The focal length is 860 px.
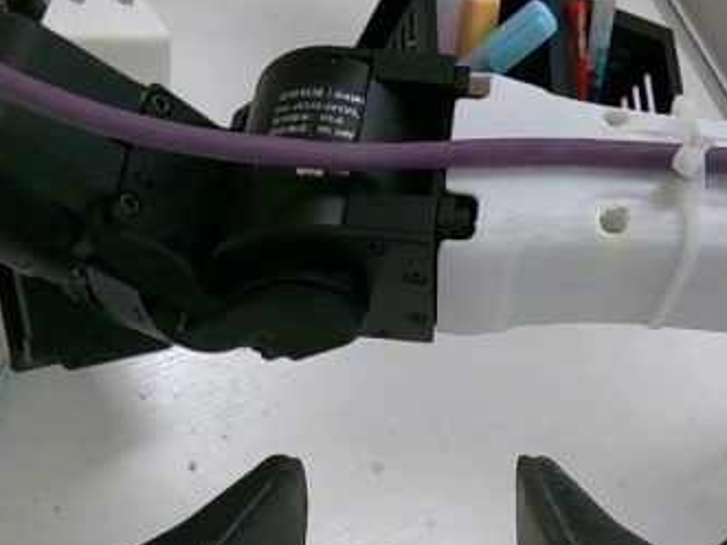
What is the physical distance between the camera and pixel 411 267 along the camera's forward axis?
9.26 inches

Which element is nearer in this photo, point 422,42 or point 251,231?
point 251,231

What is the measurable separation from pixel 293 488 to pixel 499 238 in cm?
11.4

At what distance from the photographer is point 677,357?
0.630 metres

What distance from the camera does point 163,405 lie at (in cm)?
47.7

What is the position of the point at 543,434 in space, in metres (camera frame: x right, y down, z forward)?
(0.120, 0.107, 0.557)

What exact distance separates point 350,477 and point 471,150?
0.309m

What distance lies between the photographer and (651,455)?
0.582 metres

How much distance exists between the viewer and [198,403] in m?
0.484

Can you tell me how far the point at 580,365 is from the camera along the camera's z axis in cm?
59.3

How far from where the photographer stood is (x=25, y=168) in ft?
0.814

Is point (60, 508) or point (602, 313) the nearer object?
point (602, 313)

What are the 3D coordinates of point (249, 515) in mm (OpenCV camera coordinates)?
(-15, 31, 109)

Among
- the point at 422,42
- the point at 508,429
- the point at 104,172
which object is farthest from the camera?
the point at 508,429

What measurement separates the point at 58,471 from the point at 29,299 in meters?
0.124

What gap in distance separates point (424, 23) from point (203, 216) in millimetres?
273

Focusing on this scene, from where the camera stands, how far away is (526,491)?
0.399 ft

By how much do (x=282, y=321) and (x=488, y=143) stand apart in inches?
2.99

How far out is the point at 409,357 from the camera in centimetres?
54.5

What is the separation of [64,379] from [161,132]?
0.274 m

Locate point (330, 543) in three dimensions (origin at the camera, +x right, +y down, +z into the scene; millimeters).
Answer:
(-19, 153, 475)

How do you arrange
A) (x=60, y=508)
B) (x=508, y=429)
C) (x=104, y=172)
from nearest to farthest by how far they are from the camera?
(x=104, y=172) → (x=60, y=508) → (x=508, y=429)

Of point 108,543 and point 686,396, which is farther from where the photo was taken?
point 686,396
